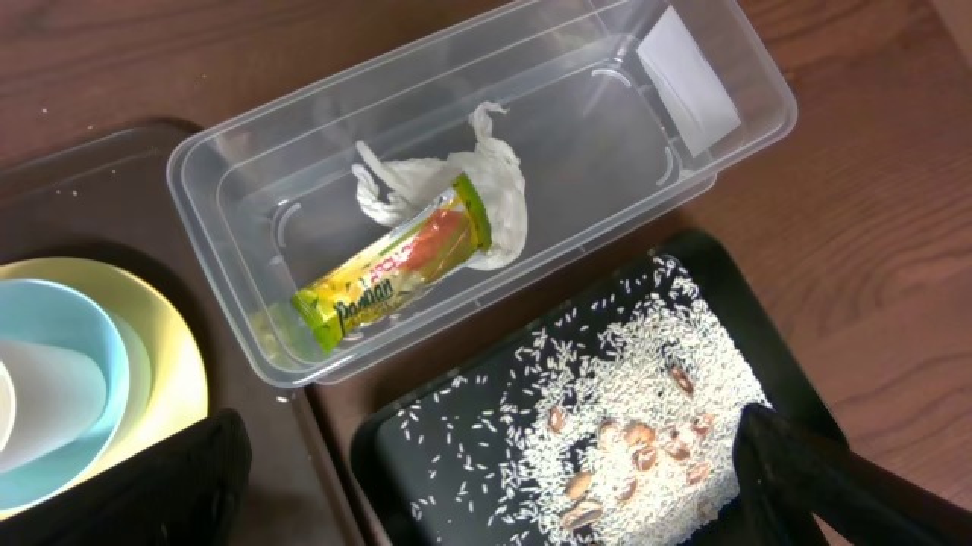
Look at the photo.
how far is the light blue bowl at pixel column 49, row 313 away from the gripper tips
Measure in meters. 0.292m
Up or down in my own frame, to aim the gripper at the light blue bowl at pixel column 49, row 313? down
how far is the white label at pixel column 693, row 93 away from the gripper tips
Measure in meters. 0.320m
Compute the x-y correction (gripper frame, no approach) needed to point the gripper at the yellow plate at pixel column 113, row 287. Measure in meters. left 0.227m, then down 0.062m
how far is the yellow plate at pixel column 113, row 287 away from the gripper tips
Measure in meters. 0.305m
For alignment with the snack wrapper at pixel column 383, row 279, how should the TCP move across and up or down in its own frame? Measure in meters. left 0.063m, then down 0.062m
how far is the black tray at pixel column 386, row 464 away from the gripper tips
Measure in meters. 0.246m
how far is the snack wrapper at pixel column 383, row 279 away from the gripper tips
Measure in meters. 0.225m
